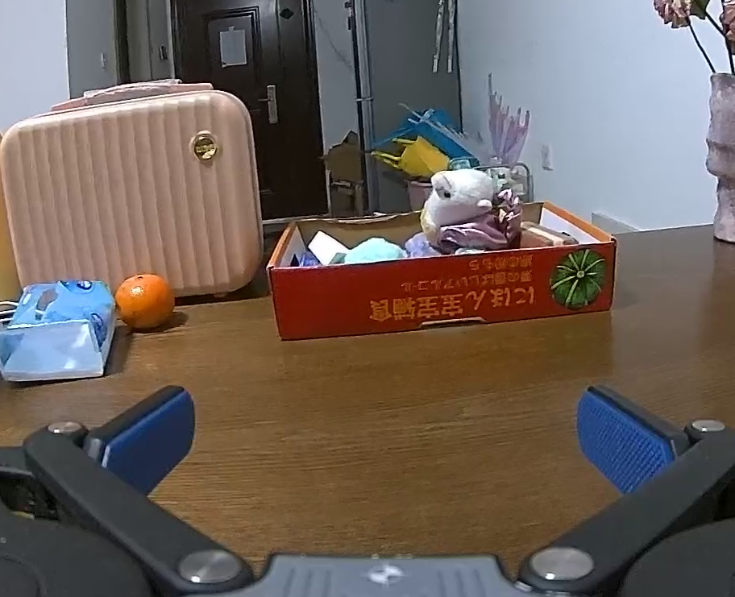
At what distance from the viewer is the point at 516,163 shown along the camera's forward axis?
2.44m

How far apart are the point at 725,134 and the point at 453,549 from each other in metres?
0.72

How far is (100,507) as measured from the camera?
7.2cm

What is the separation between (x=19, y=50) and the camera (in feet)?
7.92

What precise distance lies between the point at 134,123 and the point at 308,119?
4.42 meters

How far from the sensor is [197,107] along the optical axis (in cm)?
61.8

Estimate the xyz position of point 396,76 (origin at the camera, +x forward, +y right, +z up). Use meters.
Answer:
(3.121, 0.156, 1.204)

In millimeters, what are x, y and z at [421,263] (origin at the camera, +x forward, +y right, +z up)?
(543, 49, 32)

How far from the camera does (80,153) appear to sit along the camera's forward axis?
24.14 inches

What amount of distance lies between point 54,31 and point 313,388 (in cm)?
277.6

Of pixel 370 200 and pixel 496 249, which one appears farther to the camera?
pixel 370 200

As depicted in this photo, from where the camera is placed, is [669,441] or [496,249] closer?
[669,441]

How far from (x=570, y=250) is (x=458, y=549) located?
344mm

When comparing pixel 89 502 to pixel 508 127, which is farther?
pixel 508 127

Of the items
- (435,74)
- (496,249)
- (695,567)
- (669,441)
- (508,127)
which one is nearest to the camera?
(695,567)

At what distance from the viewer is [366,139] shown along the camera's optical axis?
3.27 m

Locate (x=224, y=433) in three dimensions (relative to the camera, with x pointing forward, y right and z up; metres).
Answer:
(0.411, -0.101, -0.096)

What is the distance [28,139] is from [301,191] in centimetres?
450.1

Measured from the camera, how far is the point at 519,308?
0.56 metres

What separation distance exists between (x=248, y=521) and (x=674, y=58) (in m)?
1.34

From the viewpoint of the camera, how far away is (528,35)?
2.07 metres

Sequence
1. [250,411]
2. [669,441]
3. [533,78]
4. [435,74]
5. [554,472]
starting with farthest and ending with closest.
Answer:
[435,74] → [533,78] → [250,411] → [554,472] → [669,441]

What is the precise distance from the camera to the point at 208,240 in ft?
2.18
